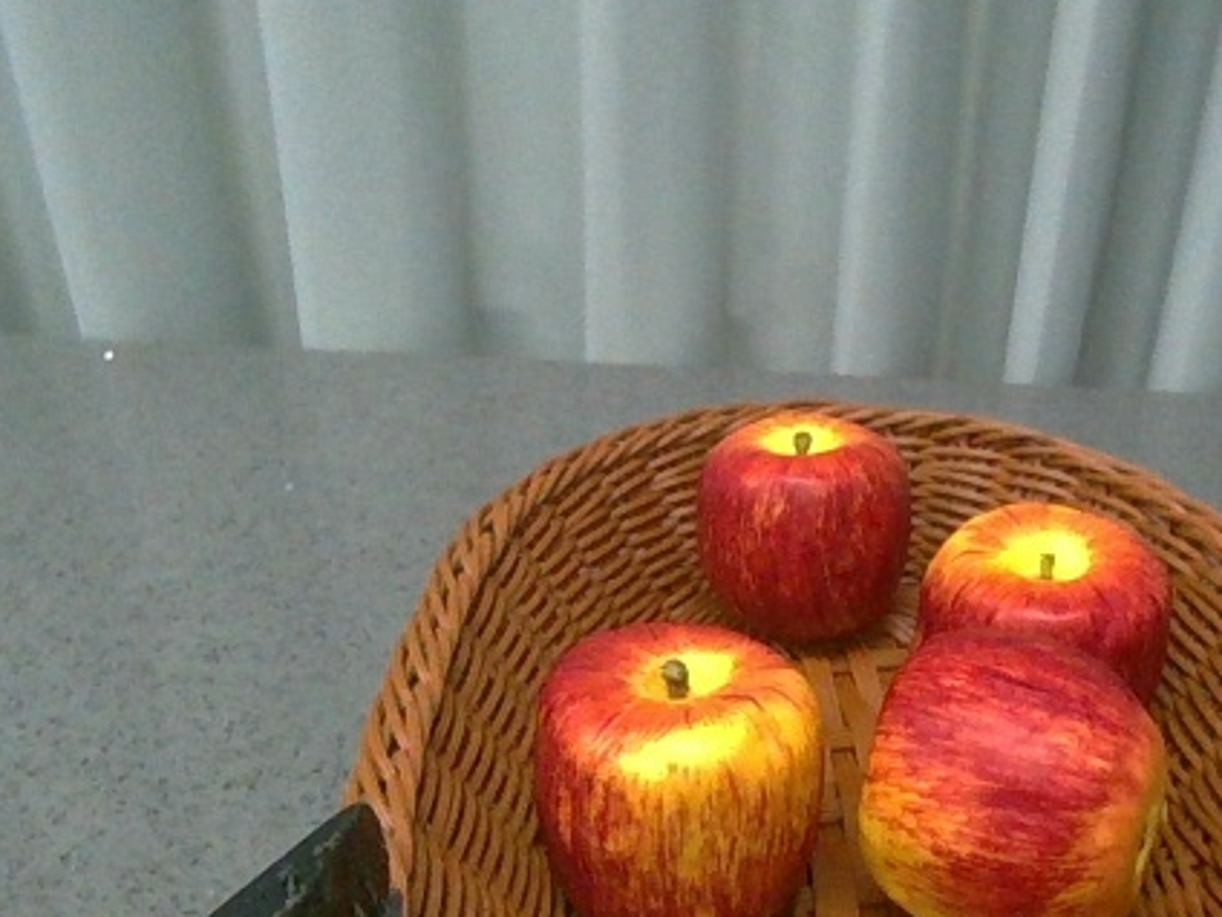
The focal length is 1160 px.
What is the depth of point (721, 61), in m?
0.599
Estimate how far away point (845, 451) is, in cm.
35.5
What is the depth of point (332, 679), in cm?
37.9
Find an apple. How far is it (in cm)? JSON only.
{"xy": [1018, 765], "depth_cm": 23.7}
